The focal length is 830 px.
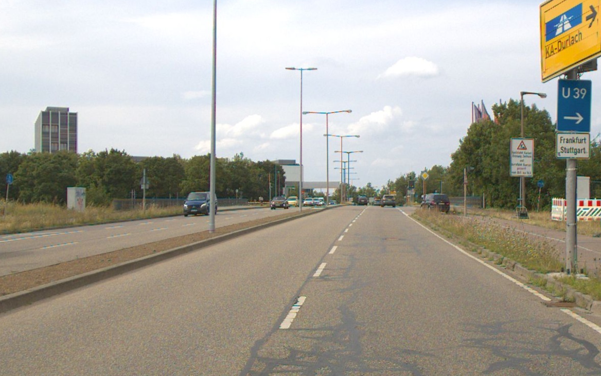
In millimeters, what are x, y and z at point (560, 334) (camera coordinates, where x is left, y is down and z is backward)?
(-2839, 1523, -8878)

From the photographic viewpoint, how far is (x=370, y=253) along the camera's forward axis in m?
20.6

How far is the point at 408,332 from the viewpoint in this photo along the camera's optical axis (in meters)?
8.89

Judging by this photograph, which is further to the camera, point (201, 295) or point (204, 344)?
point (201, 295)

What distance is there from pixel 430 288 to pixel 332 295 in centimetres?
185

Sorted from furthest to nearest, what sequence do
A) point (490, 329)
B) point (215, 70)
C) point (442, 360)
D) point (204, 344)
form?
point (215, 70)
point (490, 329)
point (204, 344)
point (442, 360)

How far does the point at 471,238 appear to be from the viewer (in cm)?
2507

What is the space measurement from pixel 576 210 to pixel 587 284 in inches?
1045

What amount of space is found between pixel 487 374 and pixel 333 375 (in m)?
1.31

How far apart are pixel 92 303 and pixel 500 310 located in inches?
213

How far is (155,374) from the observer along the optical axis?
273 inches

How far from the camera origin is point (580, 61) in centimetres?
1360

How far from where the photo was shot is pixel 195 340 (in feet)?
27.9

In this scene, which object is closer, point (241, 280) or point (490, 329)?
point (490, 329)

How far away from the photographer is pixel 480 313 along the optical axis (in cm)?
1029

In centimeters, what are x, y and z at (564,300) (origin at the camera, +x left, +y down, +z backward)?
(-379, 155, -1170)

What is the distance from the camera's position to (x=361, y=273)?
15.4 m

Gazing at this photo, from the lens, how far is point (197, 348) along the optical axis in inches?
320

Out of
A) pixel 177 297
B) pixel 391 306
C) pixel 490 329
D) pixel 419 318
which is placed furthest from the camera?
pixel 177 297

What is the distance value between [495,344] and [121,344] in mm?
3738

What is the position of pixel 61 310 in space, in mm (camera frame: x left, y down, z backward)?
(2991, 1466, -10733)

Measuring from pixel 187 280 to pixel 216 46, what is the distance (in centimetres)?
1541

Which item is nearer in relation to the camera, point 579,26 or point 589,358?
point 589,358
